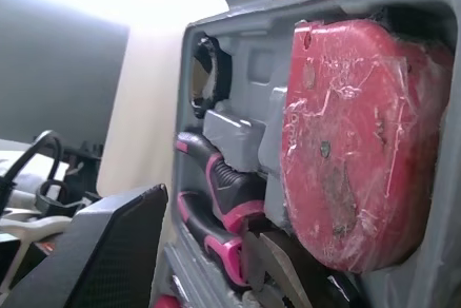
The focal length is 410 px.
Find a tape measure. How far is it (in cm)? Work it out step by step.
Location: (355, 141)
Edge pixels: (344, 270), (377, 23)
Apparent size = sqrt((377 - 344)^2 + (270 - 23)^2) = 249 px
True size ≈ 5.4 cm
Distance = focal length * true size / apparent size = 410 * 5.4 / 249 = 8.9 cm
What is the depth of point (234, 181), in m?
0.166
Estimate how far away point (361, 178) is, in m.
0.086
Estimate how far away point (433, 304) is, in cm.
7.6
